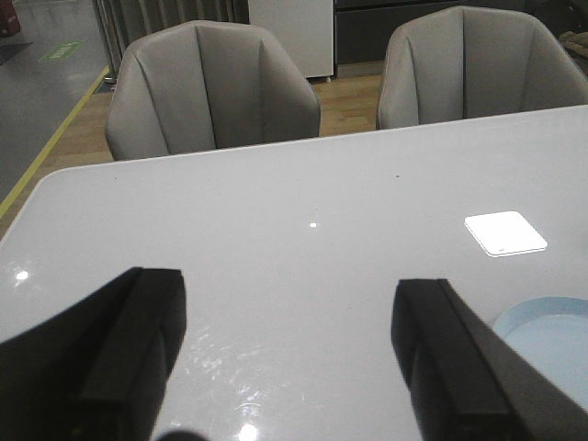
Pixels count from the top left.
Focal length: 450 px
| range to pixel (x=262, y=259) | 59.9 cm |
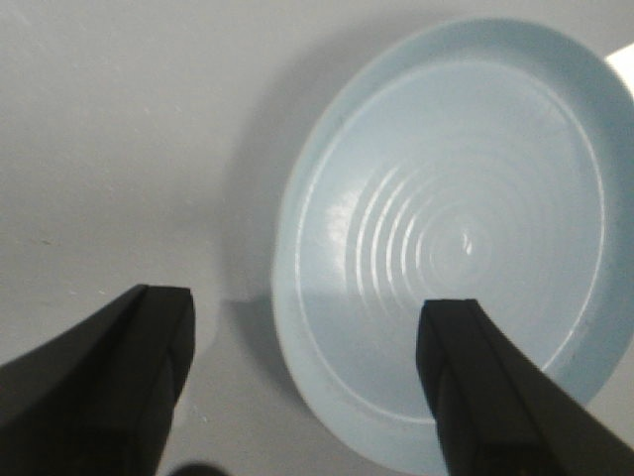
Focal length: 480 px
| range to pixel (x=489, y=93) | 20.9 cm |
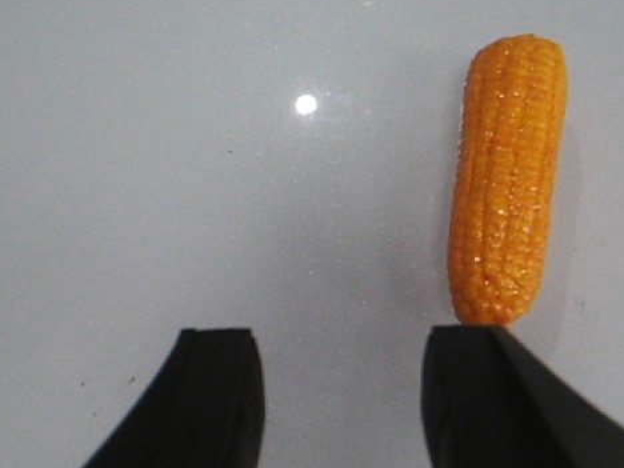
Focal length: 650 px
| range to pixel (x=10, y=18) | 39.2 cm |
